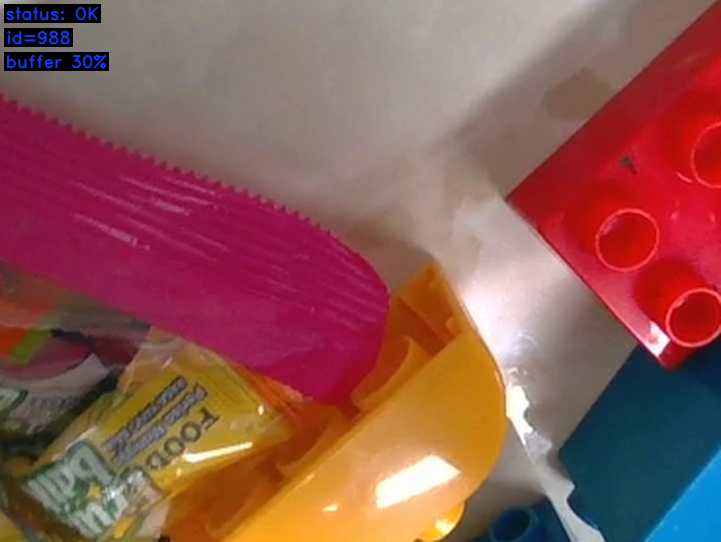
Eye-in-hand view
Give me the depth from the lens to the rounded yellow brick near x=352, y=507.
104 mm
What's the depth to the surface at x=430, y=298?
110 mm
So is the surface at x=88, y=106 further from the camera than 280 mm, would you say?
no
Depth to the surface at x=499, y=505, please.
143 mm
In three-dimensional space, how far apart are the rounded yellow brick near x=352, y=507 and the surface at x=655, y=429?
49 mm
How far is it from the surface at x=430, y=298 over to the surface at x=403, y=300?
7 mm
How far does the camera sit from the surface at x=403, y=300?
117 mm
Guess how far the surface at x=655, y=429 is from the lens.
118 mm
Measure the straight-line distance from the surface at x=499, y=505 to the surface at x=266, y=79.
87 mm
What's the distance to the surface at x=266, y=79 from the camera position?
116 mm
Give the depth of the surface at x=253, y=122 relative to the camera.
118 mm
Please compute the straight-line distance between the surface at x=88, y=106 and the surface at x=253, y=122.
25 mm
